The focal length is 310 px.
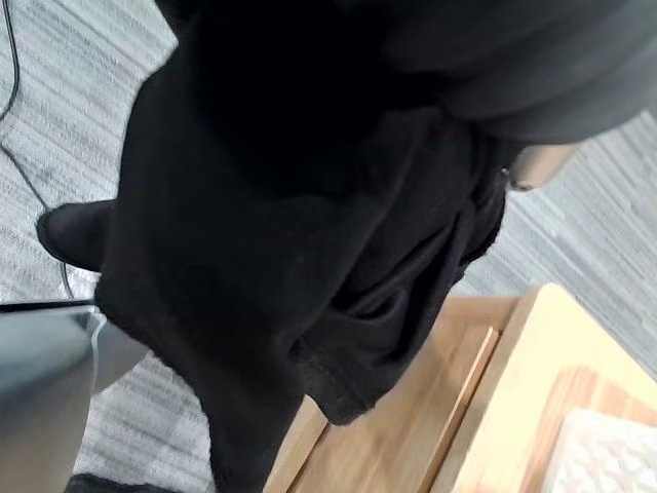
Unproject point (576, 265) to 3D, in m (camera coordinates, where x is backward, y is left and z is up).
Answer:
(-1.036, -0.796, -0.031)

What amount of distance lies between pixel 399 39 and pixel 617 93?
0.045 metres

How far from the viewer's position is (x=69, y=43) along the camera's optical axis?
60.8 cm

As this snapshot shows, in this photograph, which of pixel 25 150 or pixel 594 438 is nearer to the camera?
pixel 594 438

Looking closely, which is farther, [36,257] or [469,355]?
[36,257]

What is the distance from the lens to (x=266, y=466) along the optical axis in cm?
11.2

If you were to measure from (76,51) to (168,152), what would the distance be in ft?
2.724

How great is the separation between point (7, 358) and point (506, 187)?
186mm

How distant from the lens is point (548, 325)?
9.16 inches

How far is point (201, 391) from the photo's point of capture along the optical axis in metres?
0.084

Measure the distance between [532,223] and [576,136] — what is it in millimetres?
1044

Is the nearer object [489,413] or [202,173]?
[202,173]

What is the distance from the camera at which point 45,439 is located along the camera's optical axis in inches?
5.28

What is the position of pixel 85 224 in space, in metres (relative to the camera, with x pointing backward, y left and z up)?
(-0.113, 0.092, 0.012)

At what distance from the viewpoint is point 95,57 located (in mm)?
623

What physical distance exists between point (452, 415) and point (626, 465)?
0.099m

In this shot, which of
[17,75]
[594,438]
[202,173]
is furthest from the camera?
[17,75]

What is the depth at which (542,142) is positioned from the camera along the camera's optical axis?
2.82 inches

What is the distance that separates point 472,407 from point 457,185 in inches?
7.78

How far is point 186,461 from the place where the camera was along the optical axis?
61.5 cm

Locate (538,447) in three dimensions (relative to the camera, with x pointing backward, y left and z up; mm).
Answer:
(-221, -143, -136)

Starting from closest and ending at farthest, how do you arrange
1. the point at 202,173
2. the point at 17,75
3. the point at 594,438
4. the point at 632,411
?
1. the point at 202,173
2. the point at 594,438
3. the point at 632,411
4. the point at 17,75

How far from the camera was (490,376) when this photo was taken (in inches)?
8.60
